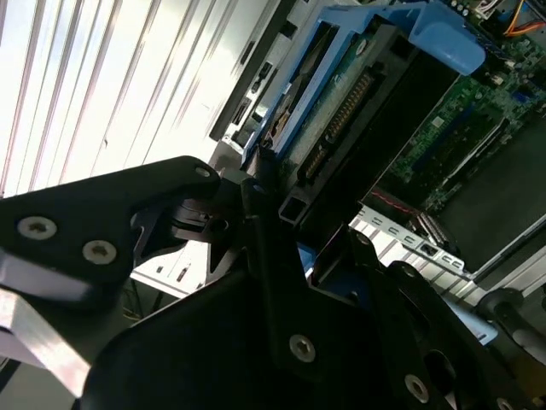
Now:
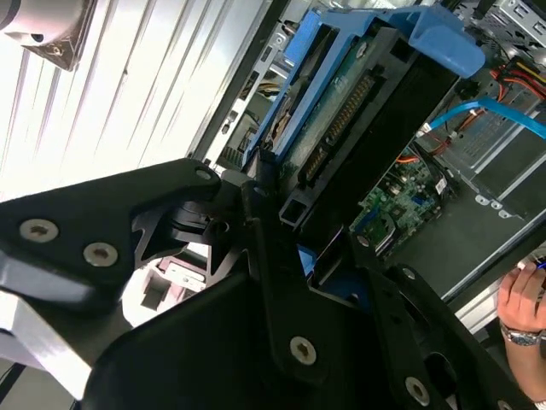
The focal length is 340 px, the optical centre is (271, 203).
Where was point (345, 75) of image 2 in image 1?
moved
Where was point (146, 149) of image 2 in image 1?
[201, 34]
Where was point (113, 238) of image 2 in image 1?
on the gripper
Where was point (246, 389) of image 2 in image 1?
on the gripper
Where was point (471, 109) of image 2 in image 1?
out of view
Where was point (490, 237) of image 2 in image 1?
out of view
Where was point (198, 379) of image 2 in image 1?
on the gripper
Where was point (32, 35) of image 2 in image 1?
out of view
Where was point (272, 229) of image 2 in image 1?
on the gripper
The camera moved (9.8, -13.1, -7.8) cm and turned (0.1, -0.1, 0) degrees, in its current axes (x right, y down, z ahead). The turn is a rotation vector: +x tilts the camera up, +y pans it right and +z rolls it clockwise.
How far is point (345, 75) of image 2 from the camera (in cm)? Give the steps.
Match in image 1: it moved, so can't triangulate
Depth by eye ≈ 12.3 cm
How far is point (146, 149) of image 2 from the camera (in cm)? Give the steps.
Match in image 1: (201, 34)
Lens distortion: small
Without the rotation = (201, 34) rotated by (-0.1, 0.1, 0) degrees = (202, 35)
Disparity in y = 35 - 149 = -114 px
Pixels from centre = 35 - 203 = -168 px
Depth = (focal length · move down - pixels from centre · move ahead) / disparity = (340 · (-13.1) - (-168) · (-7.8)) / (-114) = (-4454 - 1310.4) / (-114) = -5764.4 / (-114) = 50.6 cm
